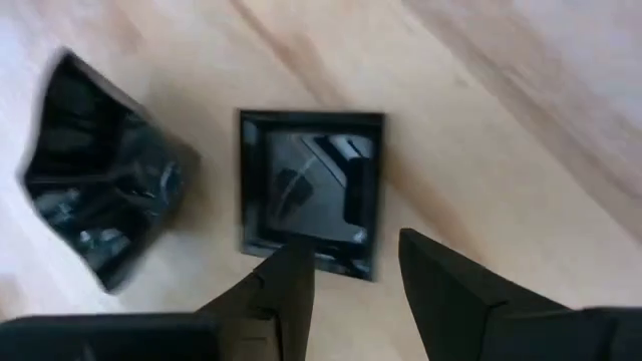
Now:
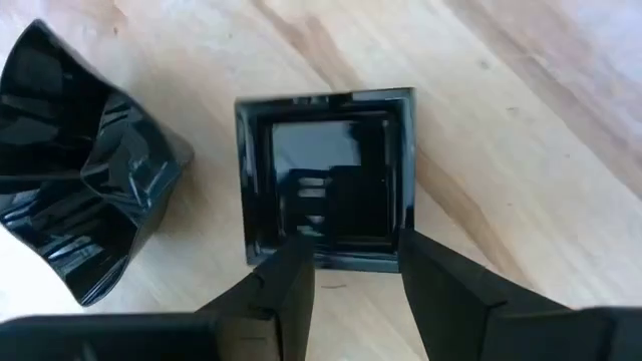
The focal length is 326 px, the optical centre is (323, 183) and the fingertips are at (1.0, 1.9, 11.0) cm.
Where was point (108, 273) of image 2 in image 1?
[128, 262]
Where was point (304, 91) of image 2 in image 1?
[295, 106]
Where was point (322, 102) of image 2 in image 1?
[307, 118]
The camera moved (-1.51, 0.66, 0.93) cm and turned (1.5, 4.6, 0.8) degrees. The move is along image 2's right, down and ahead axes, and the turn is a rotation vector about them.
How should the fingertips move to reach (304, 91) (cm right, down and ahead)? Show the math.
Match in image 1: (295, 106)
Lens distortion: small
Without the rotation = (295, 106) rotated by (-1.5, -4.6, -0.8) degrees = (268, 115)
Disparity in x = 268 - 304 = -36 px
Pixels from centre = 268 - 323 = -55 px
Depth = (focal length * move right - pixels from centre * move ahead) / disparity = (326 * (-1.51) - (-55) * 0.93) / (-36) = (-492.26 - (-51.15)) / (-36) = -441.11 / (-36) = 12.3 cm
Right of the camera = (x - centre x) * depth / focal length = (304 - 323) * 12.3 / 326 = -0.7 cm
Down from the camera = (y - centre y) * depth / focal length = (91 - 183) * 12.3 / 326 = -3.5 cm
Offset = (right, down, depth) - fingertips = (-0.7, -3.5, 12.3) - (1.0, 1.9, 11.0) = (-1.7, -5.4, 1.3) cm
Between the fingers? no
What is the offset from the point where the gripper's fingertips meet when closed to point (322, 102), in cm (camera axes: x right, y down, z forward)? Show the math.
Match in image 1: (307, 118)
Lens distortion: small
Without the rotation = (307, 118) rotated by (-1.5, -4.6, -0.8) degrees = (280, 127)
Disparity in x = 280 - 322 = -42 px
Pixels from centre = 280 - 323 = -43 px
Depth = (focal length * move right - pixels from centre * move ahead) / disparity = (326 * (-1.51) - (-43) * 0.93) / (-42) = (-492.26 - (-39.99)) / (-42) = -452.27 / (-42) = 10.8 cm
Right of the camera = (x - centre x) * depth / focal length = (322 - 323) * 10.8 / 326 = 0.0 cm
Down from the camera = (y - centre y) * depth / focal length = (102 - 183) * 10.8 / 326 = -2.7 cm
Offset = (right, down, depth) - fingertips = (0.0, -2.7, 10.8) - (1.0, 1.9, 11.0) = (-1.0, -4.6, -0.2) cm
Between the fingers? no
